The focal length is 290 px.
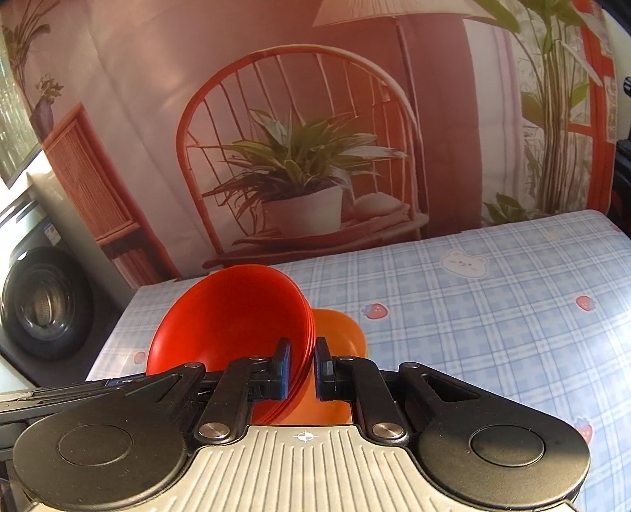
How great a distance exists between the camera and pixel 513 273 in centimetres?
30.6

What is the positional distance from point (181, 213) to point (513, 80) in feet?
2.16

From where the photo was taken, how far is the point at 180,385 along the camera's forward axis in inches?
2.99

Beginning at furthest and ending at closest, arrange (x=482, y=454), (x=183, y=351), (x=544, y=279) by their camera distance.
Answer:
(x=544, y=279) > (x=183, y=351) > (x=482, y=454)

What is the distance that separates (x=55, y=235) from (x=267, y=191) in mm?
1203

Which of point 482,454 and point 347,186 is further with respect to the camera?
point 347,186

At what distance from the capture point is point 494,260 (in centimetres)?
33.5

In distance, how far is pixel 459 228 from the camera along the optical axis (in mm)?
524

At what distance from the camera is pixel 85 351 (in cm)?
106.3

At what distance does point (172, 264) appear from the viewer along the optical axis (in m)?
0.63

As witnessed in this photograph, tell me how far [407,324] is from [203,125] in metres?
0.42

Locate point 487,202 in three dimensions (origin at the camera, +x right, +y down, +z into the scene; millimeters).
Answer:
(353, -138, 474)

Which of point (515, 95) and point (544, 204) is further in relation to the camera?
point (544, 204)

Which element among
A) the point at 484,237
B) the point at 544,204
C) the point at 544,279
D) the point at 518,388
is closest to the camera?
the point at 518,388

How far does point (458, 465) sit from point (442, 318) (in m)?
0.29

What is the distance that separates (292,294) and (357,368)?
0.224 ft

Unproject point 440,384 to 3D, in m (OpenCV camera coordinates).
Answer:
(0.041, 0.032, 0.076)

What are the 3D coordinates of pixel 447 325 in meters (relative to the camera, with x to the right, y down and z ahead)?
(0.159, 0.056, 0.293)

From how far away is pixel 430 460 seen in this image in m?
0.04

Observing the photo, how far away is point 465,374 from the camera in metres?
0.24

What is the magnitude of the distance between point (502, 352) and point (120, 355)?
21.57 inches

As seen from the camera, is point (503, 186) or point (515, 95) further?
point (503, 186)

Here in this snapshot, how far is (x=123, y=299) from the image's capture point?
4.330 ft
